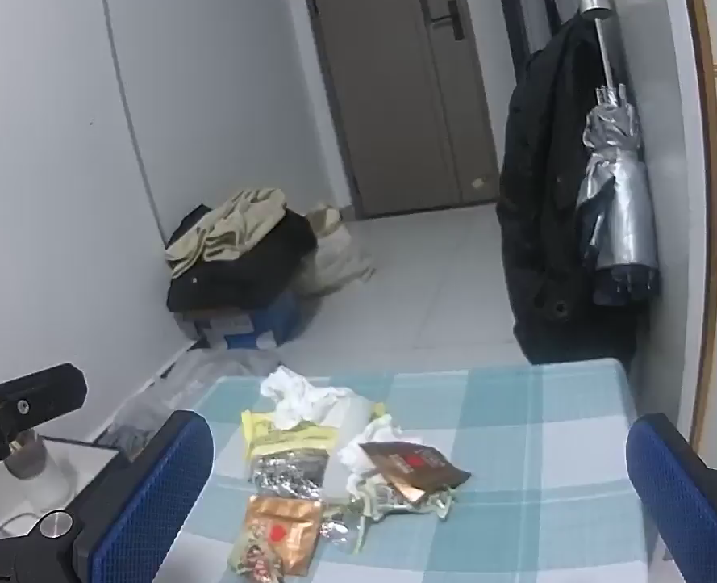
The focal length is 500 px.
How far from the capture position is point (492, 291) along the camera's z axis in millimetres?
1584

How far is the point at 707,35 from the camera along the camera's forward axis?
0.804ft

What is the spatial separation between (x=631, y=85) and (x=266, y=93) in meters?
2.015

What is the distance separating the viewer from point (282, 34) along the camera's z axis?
91.10 inches

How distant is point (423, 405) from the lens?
43.7 centimetres

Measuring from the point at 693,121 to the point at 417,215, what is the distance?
238.6cm

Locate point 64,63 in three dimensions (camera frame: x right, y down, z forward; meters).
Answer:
(-0.852, -0.619, 1.116)

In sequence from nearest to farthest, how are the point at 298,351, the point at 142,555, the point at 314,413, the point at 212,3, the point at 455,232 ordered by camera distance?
the point at 142,555 < the point at 314,413 < the point at 298,351 < the point at 212,3 < the point at 455,232

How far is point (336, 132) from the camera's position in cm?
266.7

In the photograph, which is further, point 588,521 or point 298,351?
point 298,351

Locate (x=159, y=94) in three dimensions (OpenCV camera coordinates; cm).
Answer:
(-69.6, -65.2, 150.2)

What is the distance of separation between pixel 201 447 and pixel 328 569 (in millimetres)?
248

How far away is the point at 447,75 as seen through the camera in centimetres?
235.4

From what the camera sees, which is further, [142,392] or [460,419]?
[142,392]

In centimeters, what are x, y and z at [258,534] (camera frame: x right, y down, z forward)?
(-7.8, 17.8, 33.2)

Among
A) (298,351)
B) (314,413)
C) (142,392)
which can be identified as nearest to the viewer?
(314,413)

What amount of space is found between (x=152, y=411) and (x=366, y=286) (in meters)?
0.979

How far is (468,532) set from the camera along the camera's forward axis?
299mm

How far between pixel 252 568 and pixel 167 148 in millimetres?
1533

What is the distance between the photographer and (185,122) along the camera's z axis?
5.366ft

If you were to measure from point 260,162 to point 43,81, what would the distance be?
1147 mm

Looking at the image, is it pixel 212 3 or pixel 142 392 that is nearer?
pixel 142 392

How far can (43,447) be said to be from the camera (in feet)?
2.775
